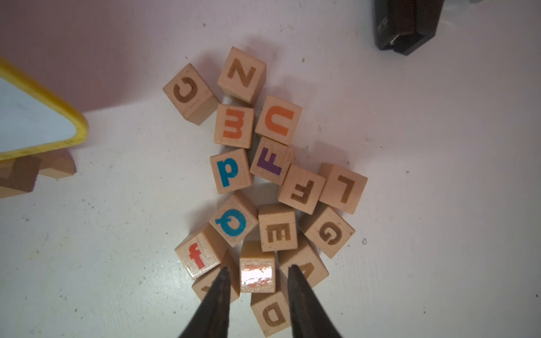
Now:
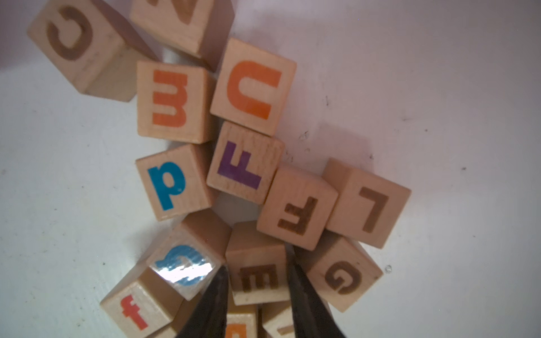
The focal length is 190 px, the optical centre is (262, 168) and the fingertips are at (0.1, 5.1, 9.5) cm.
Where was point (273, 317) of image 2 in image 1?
[286, 260]
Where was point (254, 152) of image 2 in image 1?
[278, 154]
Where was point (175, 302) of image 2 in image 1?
[222, 249]
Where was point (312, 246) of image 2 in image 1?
[311, 211]
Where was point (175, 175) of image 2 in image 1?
[232, 166]
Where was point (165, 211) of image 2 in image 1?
[224, 188]
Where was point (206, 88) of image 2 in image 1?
[253, 118]
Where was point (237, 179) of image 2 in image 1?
[268, 169]
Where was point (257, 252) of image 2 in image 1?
[277, 215]
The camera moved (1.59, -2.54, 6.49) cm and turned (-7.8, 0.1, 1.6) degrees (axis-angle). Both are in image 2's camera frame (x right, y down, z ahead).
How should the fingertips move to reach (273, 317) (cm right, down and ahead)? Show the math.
Match in image 1: (286, 260)
Lens distortion: small
With the camera's turn undone = (286, 260) rotated by (7.8, -0.1, -1.6) degrees = (286, 229)
Disparity in y = 229 - 317 = -88 px
Pixels from centre = 229 - 168 = 61 px
Depth = (focal length · move down - pixels from centre · move ahead) / disparity = (190 · (-2.54) - 61 · 6.49) / (-88) = (-482.6 - 395.89) / (-88) = -878.49 / (-88) = 10.0 cm
Right of the camera ≈ 0.6 cm
Down from the camera ≈ 7.3 cm
From the fingertips = (right, down, depth) - fingertips = (0.6, 7.3, 10.0) - (0.1, 5.1, 9.5) = (0.5, 2.2, 0.5) cm
Would closing now pinch that exact spot? no
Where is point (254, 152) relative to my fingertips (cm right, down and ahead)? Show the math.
Match in image 1: (278, 154)
Lens distortion: small
With the camera's turn undone = (278, 154) rotated by (7.8, -0.1, -1.6) degrees = (277, 127)
Disparity in y = 127 - 152 = -25 px
Pixels from centre = 127 - 168 = -41 px
Depth = (focal length · move down - pixels from centre · move ahead) / disparity = (190 · (-2.54) - (-41) · 6.49) / (-25) = (-482.6 - (-266.09)) / (-25) = -216.51 / (-25) = 8.7 cm
Right of the camera = (x - centre x) · depth / focal length = (254 - 262) · 8.7 / 190 = -0.4 cm
Down from the camera = (y - centre y) · depth / focal length = (152 - 168) · 8.7 / 190 = -0.7 cm
From the fingertips = (right, down, depth) - fingertips = (-0.4, -0.7, 8.7) - (0.1, 5.1, 9.5) = (-0.5, -5.8, -0.8) cm
Would closing now pinch that exact spot? no
